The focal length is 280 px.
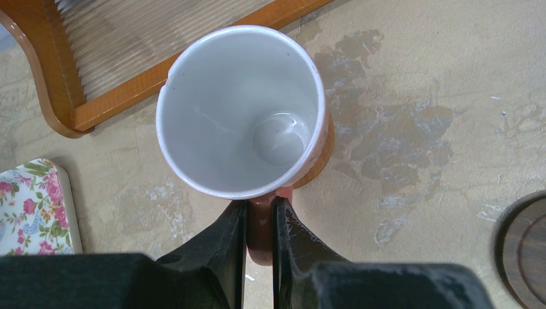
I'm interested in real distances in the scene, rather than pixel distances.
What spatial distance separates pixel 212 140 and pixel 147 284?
12.5 centimetres

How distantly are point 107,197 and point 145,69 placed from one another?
0.128 metres

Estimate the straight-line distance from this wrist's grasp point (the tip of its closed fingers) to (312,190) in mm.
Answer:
82

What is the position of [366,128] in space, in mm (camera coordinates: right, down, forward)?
(70, -23, 219)

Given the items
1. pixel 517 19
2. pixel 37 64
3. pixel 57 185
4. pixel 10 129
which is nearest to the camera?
pixel 517 19

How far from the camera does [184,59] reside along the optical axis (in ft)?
0.423

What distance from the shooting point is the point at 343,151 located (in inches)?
8.68

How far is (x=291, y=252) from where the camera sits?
0.076 meters

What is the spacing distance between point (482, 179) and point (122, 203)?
0.986 feet

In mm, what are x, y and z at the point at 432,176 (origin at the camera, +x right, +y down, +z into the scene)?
(116, 14, 205)

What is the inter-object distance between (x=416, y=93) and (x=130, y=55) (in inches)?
10.41

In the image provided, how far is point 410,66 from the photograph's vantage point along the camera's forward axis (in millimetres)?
217

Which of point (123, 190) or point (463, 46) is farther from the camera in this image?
point (123, 190)

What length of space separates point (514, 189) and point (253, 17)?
23.4cm

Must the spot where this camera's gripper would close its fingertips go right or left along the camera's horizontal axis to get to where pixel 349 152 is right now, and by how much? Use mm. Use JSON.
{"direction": "right", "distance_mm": 65}

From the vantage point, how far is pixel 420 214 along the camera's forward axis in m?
0.204

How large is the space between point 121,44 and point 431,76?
0.287 metres

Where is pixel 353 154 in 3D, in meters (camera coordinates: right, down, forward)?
(0.061, -0.002, 0.219)

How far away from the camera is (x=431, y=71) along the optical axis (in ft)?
0.699

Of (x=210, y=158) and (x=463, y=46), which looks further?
(x=463, y=46)

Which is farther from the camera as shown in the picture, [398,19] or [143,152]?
[143,152]

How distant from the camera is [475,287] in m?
0.031

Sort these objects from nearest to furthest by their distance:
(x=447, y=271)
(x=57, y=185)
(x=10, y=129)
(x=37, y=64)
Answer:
(x=447, y=271) → (x=37, y=64) → (x=57, y=185) → (x=10, y=129)

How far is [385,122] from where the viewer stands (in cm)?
21.6

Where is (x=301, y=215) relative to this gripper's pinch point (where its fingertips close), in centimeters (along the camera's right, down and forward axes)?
(2.7, 2.2, 7.4)

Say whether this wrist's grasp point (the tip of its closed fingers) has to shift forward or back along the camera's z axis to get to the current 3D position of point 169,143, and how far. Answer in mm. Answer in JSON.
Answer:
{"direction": "back", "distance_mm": 19}

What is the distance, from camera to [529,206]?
7.29 inches
